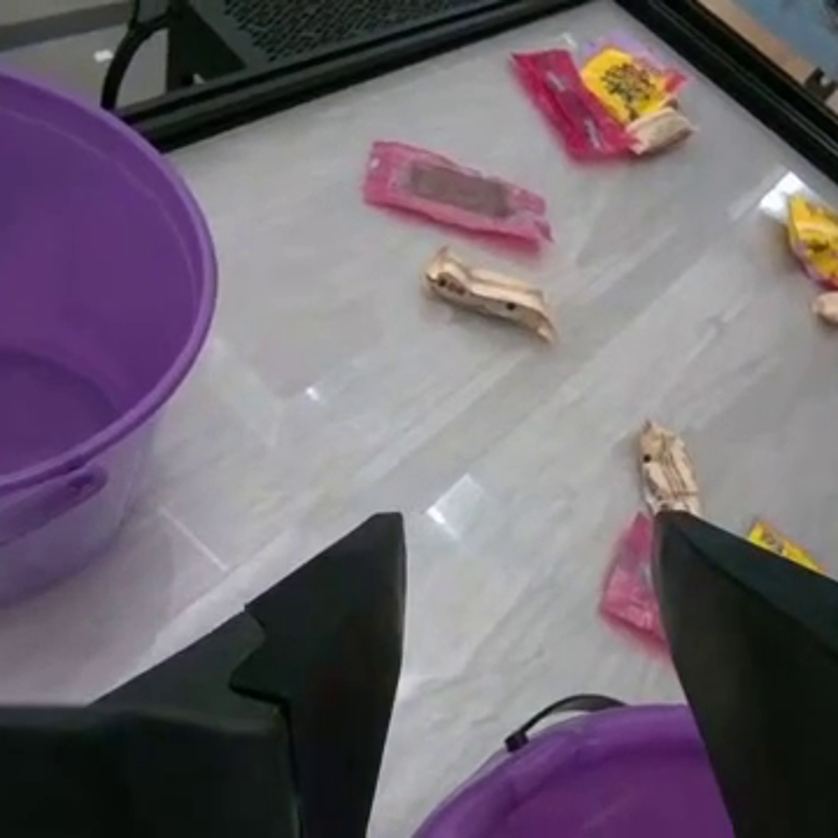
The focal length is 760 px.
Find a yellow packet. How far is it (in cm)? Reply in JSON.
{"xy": [818, 229], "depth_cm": 55.1}
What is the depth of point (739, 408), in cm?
43.7
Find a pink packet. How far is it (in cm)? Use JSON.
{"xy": [420, 185], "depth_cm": 43.5}
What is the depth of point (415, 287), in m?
0.397
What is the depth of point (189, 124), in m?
0.383
